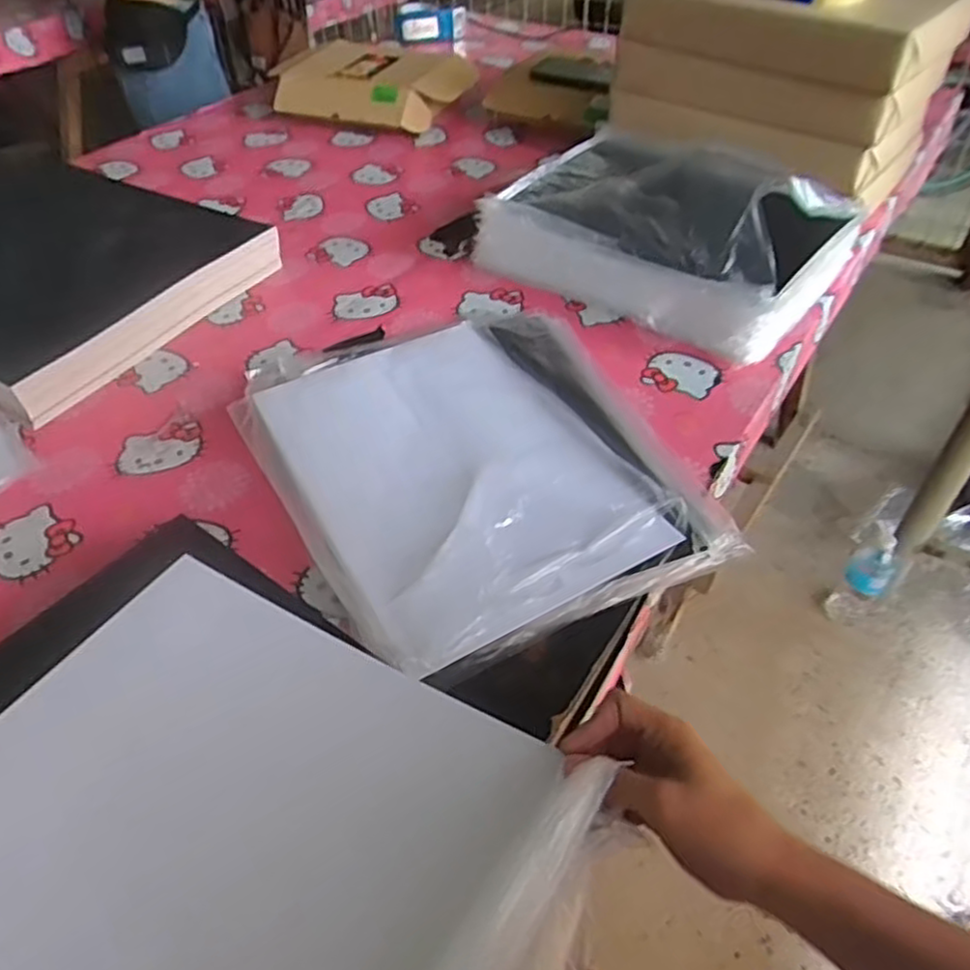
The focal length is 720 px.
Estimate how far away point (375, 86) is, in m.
1.302
